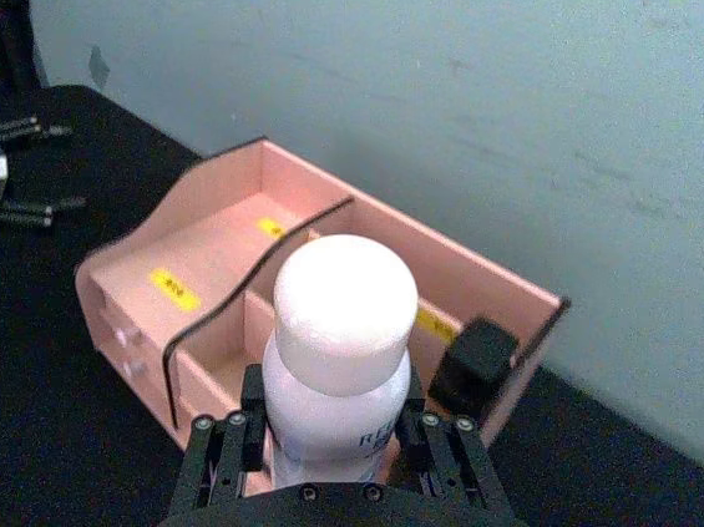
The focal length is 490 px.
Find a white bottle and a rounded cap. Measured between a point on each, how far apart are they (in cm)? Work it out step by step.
White bottle: at (337, 359), depth ≈ 10.5 cm
Rounded cap: at (344, 290), depth ≈ 10.8 cm
Gap in the image plane ≈ 1.5 cm
Depth gap = 10.8 - 10.5 = 0.3 cm
Total distance = sqrt(gap in the image plane^2 + depth gap^2) = sqrt(1.5^2 + 0.3^2) = 1.5 cm
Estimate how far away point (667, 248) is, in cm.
33.7
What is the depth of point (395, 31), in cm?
40.7
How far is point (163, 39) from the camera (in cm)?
63.6
